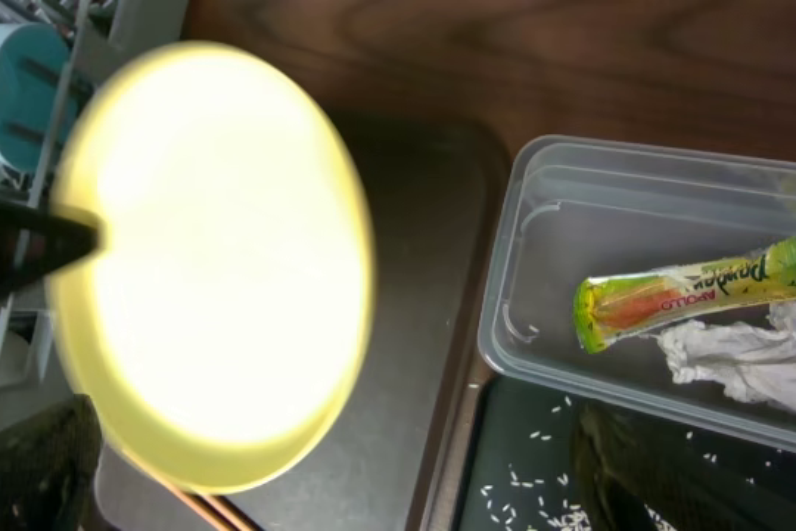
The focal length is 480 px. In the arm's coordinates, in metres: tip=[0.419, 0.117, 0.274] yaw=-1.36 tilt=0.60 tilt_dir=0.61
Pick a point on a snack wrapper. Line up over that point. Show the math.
Snack wrapper: pixel (625, 304)
Spot straight below the gripper: (427, 353)
Offset right in the image ~ 0.129 m
Offset up in the image ~ 0.035 m
Image right, in the arm's axes = (cos(yaw), sin(yaw)) = (cos(-1.36), sin(-1.36)) = (0.209, -0.978)
Image up, in the arm's axes = (-sin(yaw), cos(yaw)) = (0.978, 0.209)
Move = offset right * image right + offset up * image up = 0.129 * (0.209, -0.978) + 0.035 * (0.978, 0.209) = (0.061, -0.119) m
Target = tip + move = (0.419, 0.117) + (0.061, -0.119) = (0.480, -0.002) m
Length of the move = sqrt(0.061**2 + (-0.119)**2) = 0.134 m
Lined up already (within 0.02 m)? 0.134 >= 0.02, so no
